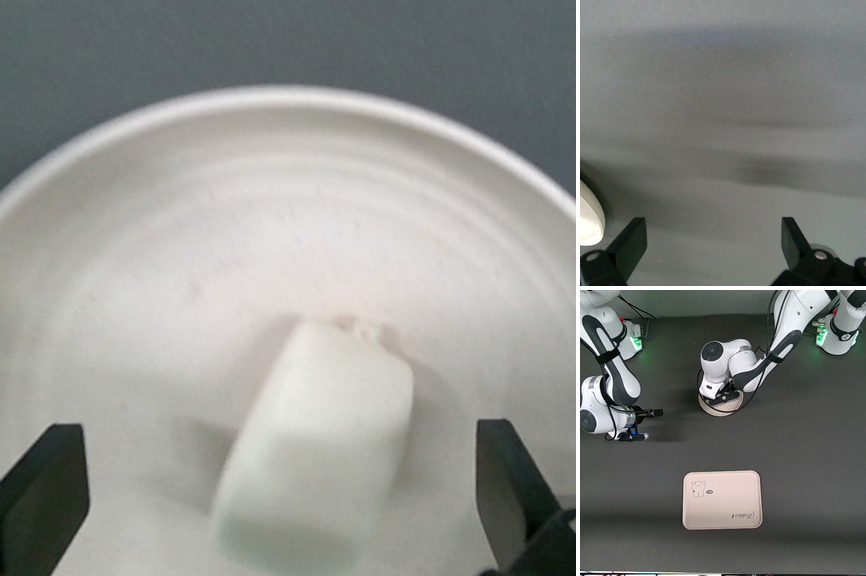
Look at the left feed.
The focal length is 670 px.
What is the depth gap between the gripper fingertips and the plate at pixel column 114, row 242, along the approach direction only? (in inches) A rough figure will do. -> 1 in
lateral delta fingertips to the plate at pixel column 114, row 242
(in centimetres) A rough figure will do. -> left by 5 cm
